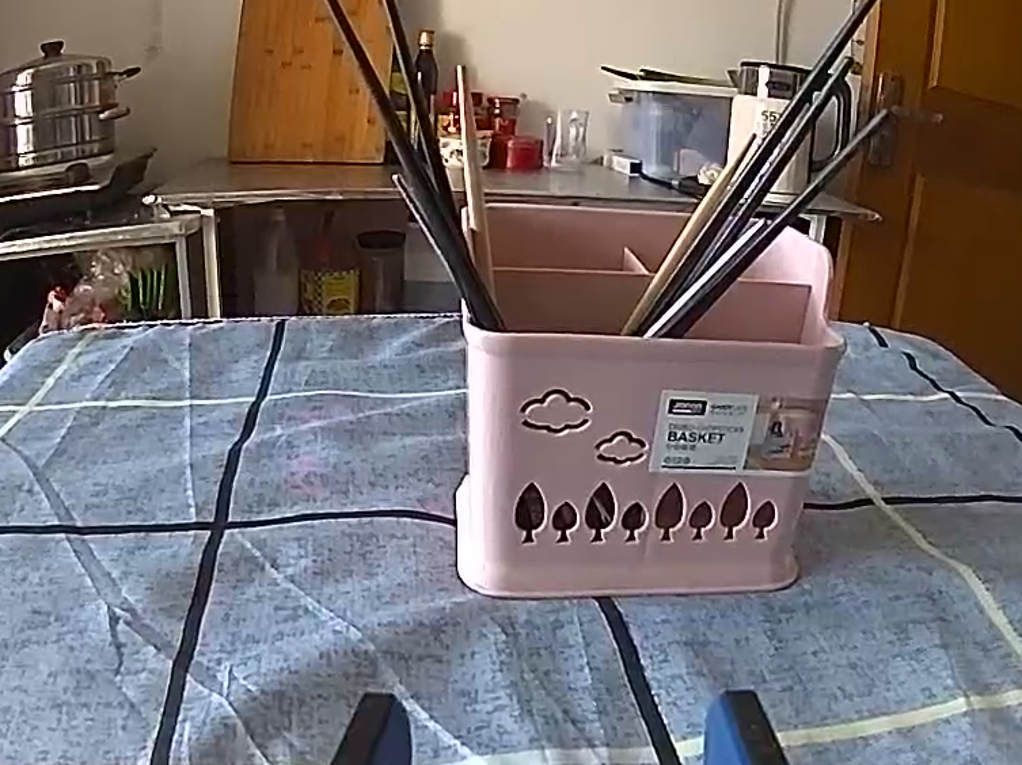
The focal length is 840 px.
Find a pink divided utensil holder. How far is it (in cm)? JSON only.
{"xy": [620, 463], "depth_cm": 32.1}
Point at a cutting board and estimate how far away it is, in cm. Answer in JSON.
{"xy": [296, 88], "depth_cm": 141.4}
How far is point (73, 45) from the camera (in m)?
1.303
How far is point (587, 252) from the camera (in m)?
0.367
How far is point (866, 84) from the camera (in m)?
1.347
